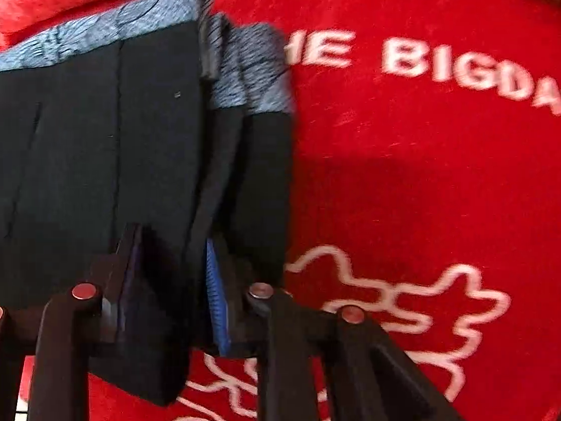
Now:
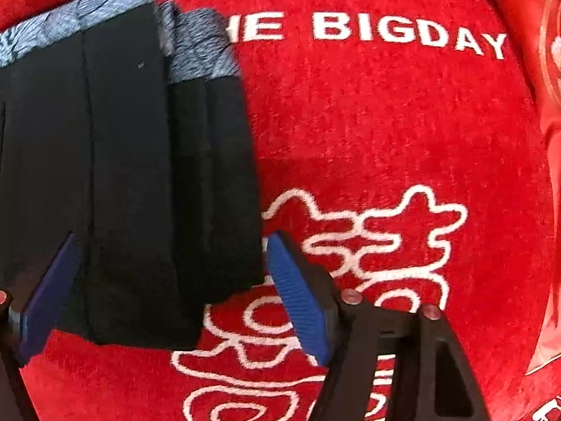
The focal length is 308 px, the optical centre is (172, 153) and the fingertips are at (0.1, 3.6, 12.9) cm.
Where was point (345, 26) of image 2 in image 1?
[420, 60]
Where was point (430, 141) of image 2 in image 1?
[489, 213]
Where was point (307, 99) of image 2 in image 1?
[365, 144]
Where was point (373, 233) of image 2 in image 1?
[400, 310]
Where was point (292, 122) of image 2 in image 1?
[343, 169]
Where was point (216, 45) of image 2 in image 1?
[268, 71]
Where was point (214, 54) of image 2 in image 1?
[264, 83]
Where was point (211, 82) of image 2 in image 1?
[254, 116]
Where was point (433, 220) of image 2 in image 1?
[468, 306]
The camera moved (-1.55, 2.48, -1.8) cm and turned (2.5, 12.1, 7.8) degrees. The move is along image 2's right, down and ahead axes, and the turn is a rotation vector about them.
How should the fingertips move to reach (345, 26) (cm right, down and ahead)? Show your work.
In image 1: (420, 60)
Lens distortion: too large to triangulate
Estimated depth ≈ 19.0 cm
Right of the camera ≈ 13.0 cm
Down from the camera ≈ -9.6 cm
Offset = (right, down, depth) - fingertips = (13.0, -9.6, 19.0) - (0.1, 3.6, 12.9) = (12.9, -13.2, 6.1) cm
Between the fingers? no
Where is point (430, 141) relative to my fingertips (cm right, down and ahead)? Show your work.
In image 1: (489, 213)
Lens distortion: too large to triangulate
Estimated depth ≈ 15.3 cm
Right of the camera ≈ 17.4 cm
Down from the camera ≈ -0.8 cm
Offset = (right, down, depth) - fingertips = (17.4, -0.8, 15.3) - (0.1, 3.6, 12.9) = (17.3, -4.4, 2.4) cm
Between the fingers? no
